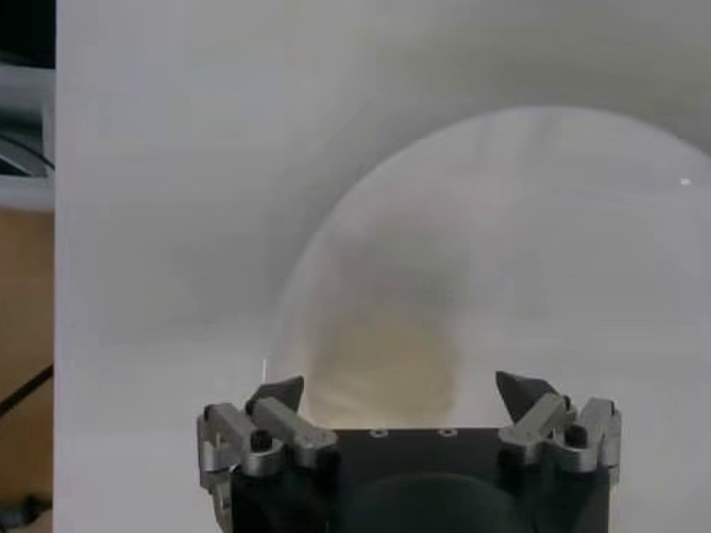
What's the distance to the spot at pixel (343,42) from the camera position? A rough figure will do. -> 27 centimeters.
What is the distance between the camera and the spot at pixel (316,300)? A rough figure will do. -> 26 centimeters.
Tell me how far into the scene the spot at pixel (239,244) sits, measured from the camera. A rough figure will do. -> 28 centimeters.
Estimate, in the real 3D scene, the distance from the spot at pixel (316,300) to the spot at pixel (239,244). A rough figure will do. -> 6 centimeters.
